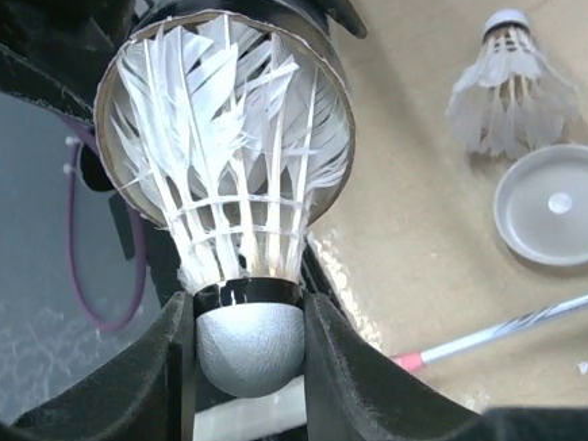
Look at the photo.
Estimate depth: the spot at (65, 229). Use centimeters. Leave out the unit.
51.1
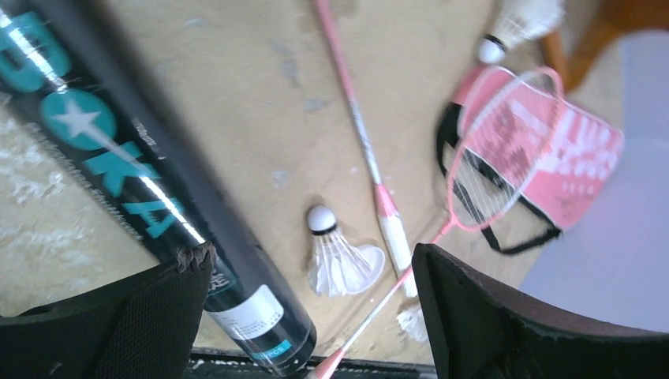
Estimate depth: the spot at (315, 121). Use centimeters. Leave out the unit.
29.7
